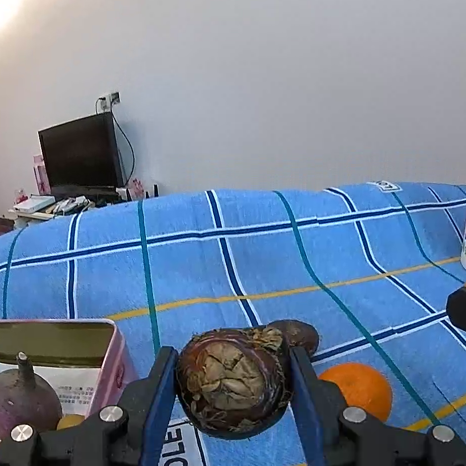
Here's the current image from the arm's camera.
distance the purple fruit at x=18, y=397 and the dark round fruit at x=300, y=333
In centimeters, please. 17.8
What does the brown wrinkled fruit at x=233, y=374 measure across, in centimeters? 4.0
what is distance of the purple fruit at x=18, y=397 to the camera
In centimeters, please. 12.9
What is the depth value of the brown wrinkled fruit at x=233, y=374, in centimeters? 9.7
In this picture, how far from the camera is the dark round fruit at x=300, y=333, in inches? 7.9
